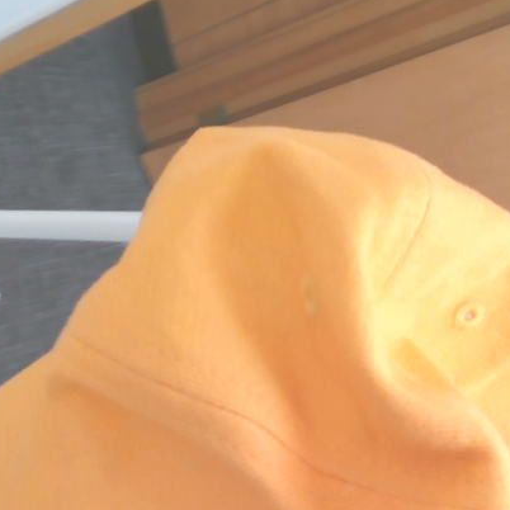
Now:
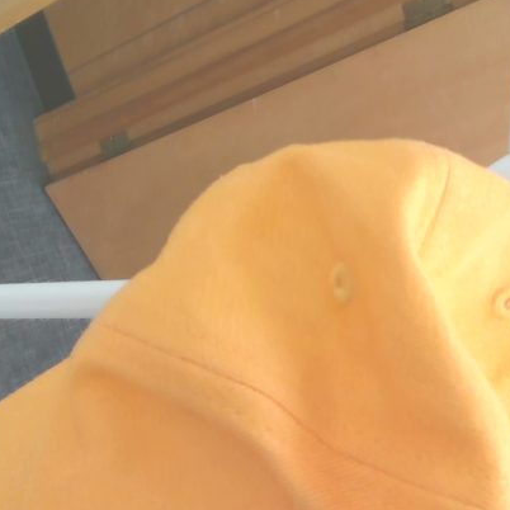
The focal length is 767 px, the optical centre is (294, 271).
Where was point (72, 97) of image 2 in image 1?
[175, 68]
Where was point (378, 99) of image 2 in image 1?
[484, 88]
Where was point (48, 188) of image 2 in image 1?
[143, 156]
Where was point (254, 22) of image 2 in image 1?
[364, 3]
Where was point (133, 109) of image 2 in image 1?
[234, 84]
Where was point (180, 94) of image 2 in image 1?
[282, 72]
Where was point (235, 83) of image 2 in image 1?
[338, 63]
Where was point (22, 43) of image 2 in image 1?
[129, 13]
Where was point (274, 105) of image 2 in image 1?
[376, 88]
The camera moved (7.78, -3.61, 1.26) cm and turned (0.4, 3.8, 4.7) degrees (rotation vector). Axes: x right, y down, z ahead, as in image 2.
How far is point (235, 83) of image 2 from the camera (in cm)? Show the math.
Same point in image 1: (338, 63)
Lens distortion: small
Without the rotation = (338, 63) rotated by (-0.4, -3.8, -4.7) degrees = (270, 68)
Disparity in x = 270 - 235 = 35 px
Pixels from centre = 270 - 294 = -24 px
Depth = (focal length * move right - pixels from centre * move ahead) / disparity = (767 * 7.78 - (-24) * 1.26) / 35 = (5967.26 - (-30.24)) / 35 = 5997.5 / 35 = 171.4 cm
